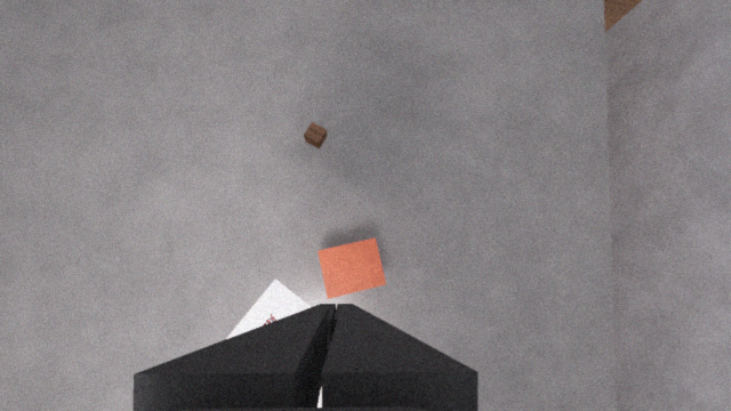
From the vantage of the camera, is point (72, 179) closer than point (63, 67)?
Yes

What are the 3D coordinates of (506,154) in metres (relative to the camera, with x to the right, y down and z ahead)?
(0.216, -0.078, 0.443)

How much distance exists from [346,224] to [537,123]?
1.121 ft

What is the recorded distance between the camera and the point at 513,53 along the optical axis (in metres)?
0.482

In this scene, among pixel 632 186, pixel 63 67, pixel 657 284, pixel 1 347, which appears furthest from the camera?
pixel 632 186

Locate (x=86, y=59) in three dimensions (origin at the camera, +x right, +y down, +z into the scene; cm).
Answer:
(-39.2, -20.5, 40.8)

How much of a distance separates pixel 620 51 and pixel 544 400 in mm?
711

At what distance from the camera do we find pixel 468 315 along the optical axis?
0.390 metres

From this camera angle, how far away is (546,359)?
38.8 centimetres

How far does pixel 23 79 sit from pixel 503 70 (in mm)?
695

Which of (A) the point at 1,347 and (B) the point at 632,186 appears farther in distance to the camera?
(B) the point at 632,186

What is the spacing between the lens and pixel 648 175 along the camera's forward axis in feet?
1.721

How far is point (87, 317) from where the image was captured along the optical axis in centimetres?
34.5

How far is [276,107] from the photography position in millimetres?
422

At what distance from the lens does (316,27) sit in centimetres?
45.5

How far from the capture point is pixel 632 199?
0.547 meters

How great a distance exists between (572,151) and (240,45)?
0.537 metres
